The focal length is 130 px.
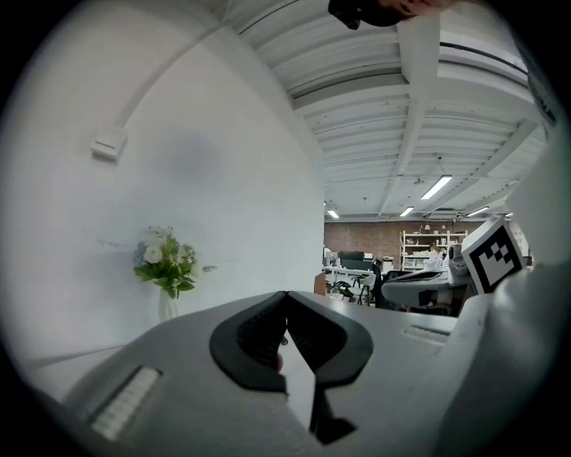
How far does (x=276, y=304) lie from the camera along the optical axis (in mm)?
89

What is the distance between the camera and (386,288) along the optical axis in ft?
0.530

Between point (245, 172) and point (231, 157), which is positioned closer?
point (231, 157)

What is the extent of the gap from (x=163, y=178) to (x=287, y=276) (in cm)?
91.8

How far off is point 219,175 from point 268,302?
1.857ft

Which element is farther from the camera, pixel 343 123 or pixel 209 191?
pixel 343 123

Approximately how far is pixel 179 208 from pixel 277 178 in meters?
0.631

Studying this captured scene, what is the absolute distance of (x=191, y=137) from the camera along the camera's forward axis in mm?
388

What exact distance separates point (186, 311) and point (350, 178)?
3.318 meters

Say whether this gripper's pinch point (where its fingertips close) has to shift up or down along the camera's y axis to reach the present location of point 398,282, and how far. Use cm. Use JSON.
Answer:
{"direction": "down", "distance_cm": 2.9}

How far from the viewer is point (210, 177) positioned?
0.472 metres

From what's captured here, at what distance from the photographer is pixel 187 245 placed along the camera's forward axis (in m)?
0.278

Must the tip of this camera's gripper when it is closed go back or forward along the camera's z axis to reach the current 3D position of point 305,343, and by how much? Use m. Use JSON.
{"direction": "back", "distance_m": 0.031}

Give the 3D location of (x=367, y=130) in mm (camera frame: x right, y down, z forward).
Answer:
(1100, -1292, 1394)

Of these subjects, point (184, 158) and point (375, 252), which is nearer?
point (184, 158)

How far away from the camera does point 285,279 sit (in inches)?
36.72

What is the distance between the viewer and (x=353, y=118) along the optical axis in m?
1.249

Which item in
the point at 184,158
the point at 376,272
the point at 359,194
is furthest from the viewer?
the point at 359,194

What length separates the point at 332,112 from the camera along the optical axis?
123.3 cm

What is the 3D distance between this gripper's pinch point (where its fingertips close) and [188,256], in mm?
288

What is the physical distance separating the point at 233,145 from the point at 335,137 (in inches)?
67.06

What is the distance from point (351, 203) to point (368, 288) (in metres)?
3.137

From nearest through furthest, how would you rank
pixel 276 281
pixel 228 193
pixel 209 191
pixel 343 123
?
1. pixel 209 191
2. pixel 228 193
3. pixel 276 281
4. pixel 343 123

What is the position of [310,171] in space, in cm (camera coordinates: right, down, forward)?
(29.5, -62.5, 142.5)

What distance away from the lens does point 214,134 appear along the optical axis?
468mm

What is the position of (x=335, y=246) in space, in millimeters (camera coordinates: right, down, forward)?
(2079, 800, 5303)

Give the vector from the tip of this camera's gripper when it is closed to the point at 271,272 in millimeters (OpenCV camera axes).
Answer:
(-88, 228, 694)
